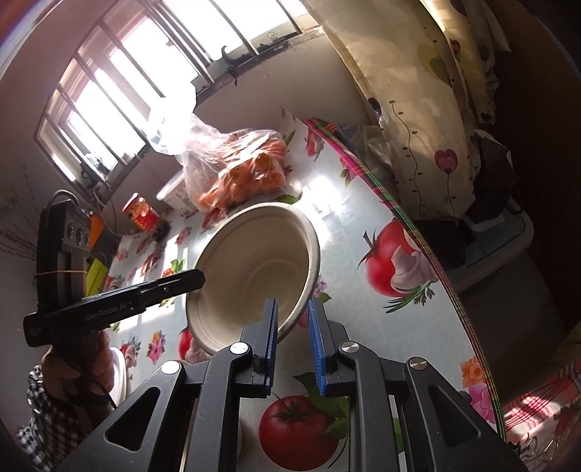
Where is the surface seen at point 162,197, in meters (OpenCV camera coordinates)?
(-0.294, -0.113, 0.447)

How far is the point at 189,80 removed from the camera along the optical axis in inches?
20.17

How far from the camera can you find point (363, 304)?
17.0cm

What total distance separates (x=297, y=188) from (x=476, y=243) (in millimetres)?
457

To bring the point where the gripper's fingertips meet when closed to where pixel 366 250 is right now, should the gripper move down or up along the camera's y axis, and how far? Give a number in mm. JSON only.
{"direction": "up", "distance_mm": 33}

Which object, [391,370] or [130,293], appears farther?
[130,293]

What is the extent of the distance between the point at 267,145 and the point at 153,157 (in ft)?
1.606

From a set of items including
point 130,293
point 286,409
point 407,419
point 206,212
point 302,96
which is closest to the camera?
point 407,419

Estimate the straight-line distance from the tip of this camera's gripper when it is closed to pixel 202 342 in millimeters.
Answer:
76

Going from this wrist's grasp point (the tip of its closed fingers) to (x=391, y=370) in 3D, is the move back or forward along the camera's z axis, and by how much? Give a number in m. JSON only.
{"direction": "back", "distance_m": 0.062}

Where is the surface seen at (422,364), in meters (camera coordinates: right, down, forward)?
(0.047, 0.042, 0.061)

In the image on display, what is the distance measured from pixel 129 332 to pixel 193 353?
0.247 m

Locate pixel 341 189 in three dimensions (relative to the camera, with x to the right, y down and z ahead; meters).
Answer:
(0.061, -0.068, 0.256)

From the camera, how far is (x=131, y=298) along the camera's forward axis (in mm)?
122

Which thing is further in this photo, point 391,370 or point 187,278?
point 187,278

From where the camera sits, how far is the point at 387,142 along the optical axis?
13.14 inches

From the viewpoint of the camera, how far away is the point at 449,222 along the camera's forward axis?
0.426 m

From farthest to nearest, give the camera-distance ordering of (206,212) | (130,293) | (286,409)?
1. (206,212)
2. (286,409)
3. (130,293)

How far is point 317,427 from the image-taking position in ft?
0.405

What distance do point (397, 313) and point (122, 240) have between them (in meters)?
0.852

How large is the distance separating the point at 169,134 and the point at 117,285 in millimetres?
546

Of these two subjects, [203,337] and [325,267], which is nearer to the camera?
[203,337]

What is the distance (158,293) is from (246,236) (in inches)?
3.95

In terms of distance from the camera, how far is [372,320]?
0.516 feet

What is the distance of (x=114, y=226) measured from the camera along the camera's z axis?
2.356ft

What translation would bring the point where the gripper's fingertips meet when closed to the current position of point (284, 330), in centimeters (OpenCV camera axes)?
(-0.4, 1.3, -0.4)

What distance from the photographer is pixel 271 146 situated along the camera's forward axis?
34.5cm
